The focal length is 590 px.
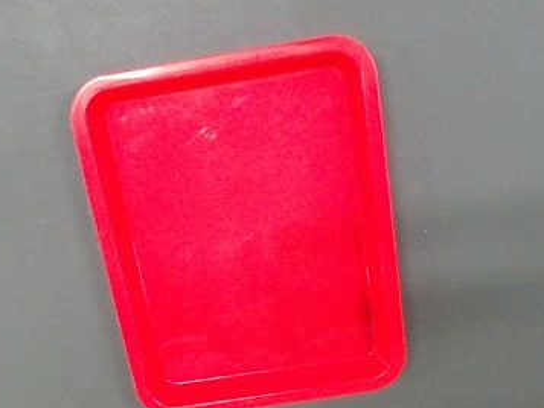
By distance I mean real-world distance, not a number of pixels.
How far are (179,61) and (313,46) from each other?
0.388ft

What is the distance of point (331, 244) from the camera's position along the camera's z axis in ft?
1.86

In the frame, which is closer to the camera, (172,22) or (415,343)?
(172,22)

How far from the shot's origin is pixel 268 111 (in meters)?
0.54

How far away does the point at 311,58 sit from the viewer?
20.50 inches

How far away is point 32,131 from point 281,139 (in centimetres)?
22.7

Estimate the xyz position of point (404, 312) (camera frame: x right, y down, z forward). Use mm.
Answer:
(131, 109, 585)

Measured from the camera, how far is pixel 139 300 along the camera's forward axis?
1.858 ft

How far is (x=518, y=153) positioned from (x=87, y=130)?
0.39m

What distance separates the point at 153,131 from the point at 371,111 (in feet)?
0.64

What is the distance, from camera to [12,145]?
538 mm

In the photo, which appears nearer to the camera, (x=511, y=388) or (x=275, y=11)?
(x=275, y=11)

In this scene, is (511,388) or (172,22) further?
(511,388)

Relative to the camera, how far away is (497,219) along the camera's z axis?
0.57m

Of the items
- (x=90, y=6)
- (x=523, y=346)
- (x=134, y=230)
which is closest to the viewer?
(x=90, y=6)

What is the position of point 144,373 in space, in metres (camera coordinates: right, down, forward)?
(-0.127, 0.168, 0.569)

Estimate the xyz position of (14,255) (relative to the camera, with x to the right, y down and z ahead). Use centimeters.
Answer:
(-24.9, 4.9, 55.7)

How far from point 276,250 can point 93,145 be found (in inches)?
7.64

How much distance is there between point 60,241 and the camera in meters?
0.56

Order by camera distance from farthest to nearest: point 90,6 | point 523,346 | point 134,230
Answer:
1. point 523,346
2. point 134,230
3. point 90,6

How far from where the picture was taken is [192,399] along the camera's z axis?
1.890 feet

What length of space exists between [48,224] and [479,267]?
418 mm

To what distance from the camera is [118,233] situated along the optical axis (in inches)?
21.33
